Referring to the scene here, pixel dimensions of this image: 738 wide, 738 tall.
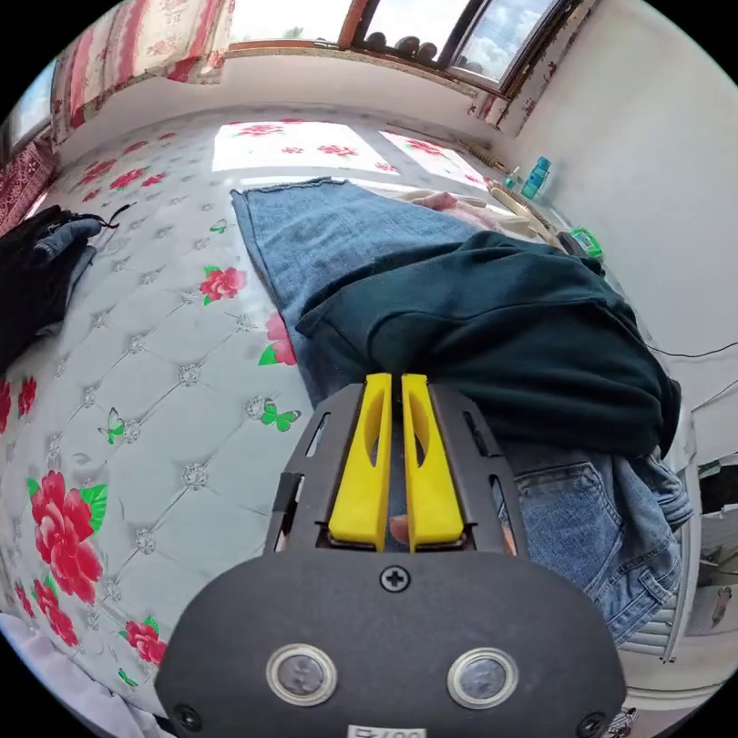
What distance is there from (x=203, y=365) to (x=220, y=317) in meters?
0.098

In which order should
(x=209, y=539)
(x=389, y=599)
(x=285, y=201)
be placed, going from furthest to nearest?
(x=285, y=201), (x=209, y=539), (x=389, y=599)

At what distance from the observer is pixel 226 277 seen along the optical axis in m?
0.461

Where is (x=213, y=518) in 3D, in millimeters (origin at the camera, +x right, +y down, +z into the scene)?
(-225, 208, 289)

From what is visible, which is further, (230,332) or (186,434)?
(230,332)

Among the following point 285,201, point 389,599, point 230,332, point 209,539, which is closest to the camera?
point 389,599

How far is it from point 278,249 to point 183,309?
22.1 cm

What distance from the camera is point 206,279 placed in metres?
0.451

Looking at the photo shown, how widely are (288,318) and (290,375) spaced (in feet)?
0.329

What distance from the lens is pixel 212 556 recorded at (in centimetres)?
26.4

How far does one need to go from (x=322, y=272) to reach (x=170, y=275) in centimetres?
35.5

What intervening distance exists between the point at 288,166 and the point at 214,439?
0.779 meters

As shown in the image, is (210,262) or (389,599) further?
(210,262)

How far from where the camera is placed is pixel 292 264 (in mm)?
451

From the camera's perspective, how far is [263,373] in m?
0.400

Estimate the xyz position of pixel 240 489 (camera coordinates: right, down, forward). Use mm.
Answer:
(-187, 171, 320)

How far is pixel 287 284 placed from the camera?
0.443m

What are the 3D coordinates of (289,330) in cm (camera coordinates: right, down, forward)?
(-13.4, -6.5, 41.9)

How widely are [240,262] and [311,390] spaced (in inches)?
12.78

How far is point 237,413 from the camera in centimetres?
36.5

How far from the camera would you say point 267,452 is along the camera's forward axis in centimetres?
35.1

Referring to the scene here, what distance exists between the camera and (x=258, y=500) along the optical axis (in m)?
0.319

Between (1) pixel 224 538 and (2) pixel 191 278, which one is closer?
(1) pixel 224 538
